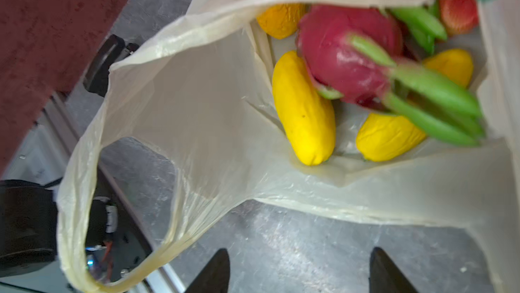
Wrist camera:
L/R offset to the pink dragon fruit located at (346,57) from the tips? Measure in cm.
right: 3.9 cm
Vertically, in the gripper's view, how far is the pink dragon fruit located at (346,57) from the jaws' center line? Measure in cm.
up: 5.1 cm
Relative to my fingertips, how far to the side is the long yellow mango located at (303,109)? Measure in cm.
right: 0.6 cm
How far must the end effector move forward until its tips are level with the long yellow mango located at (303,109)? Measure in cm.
around 15.1 cm
